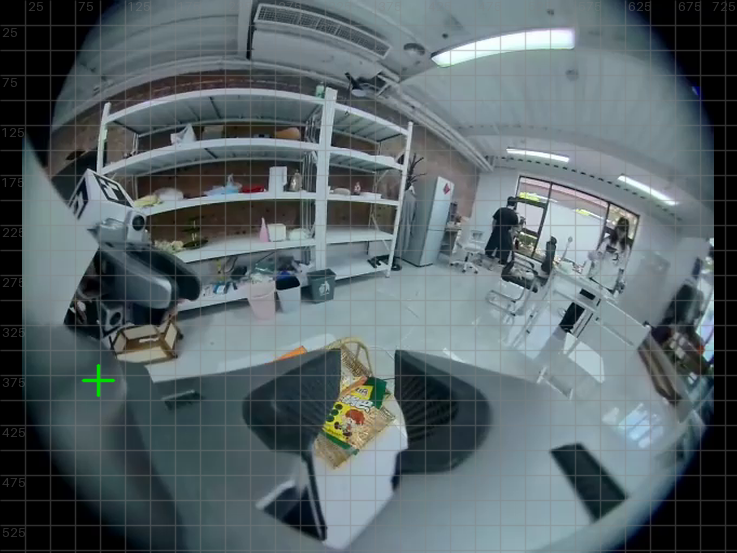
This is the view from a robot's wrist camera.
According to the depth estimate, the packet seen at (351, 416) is 0.8ft from the camera.
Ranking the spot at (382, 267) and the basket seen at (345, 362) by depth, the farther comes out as the spot at (382, 267).
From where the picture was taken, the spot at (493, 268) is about 10.7ft away.
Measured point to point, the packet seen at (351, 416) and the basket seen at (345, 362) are 0.5ft apart.
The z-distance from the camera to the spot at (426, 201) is 7.8ft.
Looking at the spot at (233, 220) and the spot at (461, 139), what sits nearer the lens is the spot at (233, 220).
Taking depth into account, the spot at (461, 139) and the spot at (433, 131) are 1.9ft apart.
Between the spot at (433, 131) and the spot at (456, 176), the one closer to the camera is the spot at (433, 131).
